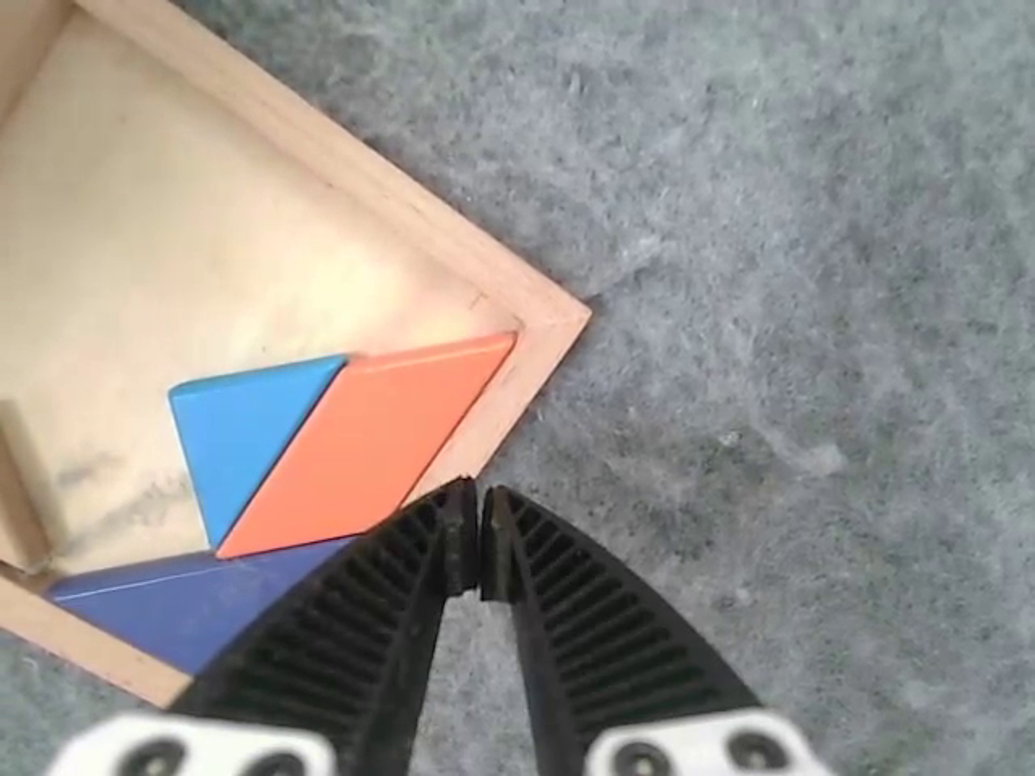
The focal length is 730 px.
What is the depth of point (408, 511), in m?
0.12
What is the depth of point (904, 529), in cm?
17.8
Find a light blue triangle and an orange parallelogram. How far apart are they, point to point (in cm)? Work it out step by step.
Light blue triangle: at (238, 421), depth ≈ 14.5 cm
Orange parallelogram: at (390, 411), depth ≈ 14.8 cm
Difference across the image ≈ 2.9 cm
Depth difference = 14.8 - 14.5 = 0.3 cm
Total distance = sqrt(difference across the image^2 + depth difference^2) = sqrt(2.9^2 + 0.3^2) = 2.9 cm
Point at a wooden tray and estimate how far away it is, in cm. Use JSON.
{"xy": [199, 227], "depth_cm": 14.5}
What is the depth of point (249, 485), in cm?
14.7
